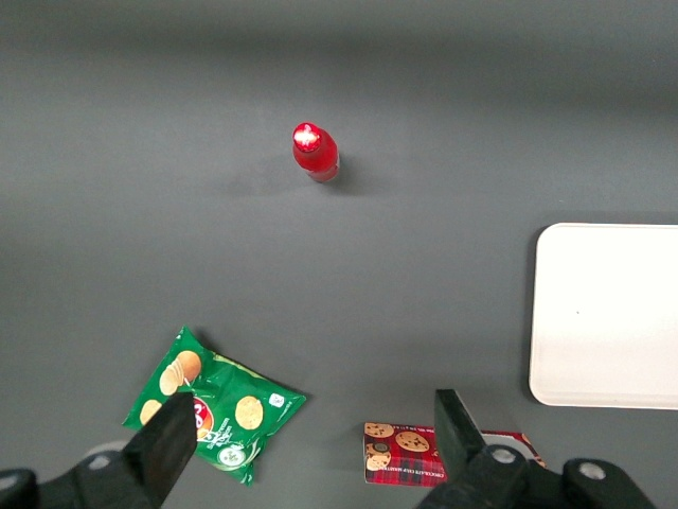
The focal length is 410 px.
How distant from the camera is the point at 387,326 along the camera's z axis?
604 millimetres

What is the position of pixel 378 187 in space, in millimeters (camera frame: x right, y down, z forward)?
(53, -104, 590)

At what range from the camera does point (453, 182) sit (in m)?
0.59

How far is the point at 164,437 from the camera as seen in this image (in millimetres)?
124

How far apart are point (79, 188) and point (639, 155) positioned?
80.4 centimetres

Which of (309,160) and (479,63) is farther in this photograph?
(479,63)

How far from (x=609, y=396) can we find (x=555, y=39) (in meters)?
0.52

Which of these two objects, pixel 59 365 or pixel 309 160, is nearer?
pixel 309 160

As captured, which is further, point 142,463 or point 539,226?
point 539,226

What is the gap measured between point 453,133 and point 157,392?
55.0 centimetres

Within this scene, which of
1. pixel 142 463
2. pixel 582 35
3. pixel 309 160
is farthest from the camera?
pixel 582 35

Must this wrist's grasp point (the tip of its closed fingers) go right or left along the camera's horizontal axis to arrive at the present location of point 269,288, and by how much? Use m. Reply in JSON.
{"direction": "left", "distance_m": 0.093}

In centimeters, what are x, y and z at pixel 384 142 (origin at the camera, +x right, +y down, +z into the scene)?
(6.0, -16.7, 58.6)

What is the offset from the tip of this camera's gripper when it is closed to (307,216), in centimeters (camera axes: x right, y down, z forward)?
(-3.7, -11.4, 42.6)

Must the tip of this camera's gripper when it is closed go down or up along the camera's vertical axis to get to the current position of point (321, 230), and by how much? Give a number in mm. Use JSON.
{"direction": "up", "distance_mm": 95}

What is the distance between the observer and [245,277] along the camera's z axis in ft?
1.96

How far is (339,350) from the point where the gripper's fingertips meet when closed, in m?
0.45

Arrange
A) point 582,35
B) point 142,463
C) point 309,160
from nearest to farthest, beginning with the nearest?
point 142,463 → point 309,160 → point 582,35

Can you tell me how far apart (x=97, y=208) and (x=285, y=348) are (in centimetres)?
33.9

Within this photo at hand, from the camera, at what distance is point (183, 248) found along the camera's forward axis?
0.59 m

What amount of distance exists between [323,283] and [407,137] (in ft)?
0.79

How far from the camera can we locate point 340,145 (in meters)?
0.58

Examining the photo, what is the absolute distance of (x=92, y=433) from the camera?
616mm

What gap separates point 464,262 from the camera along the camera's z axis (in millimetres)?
596

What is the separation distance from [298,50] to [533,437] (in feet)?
2.17

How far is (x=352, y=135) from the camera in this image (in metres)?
0.58

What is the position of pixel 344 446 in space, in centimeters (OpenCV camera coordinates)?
(0.4, 28.1, 61.6)
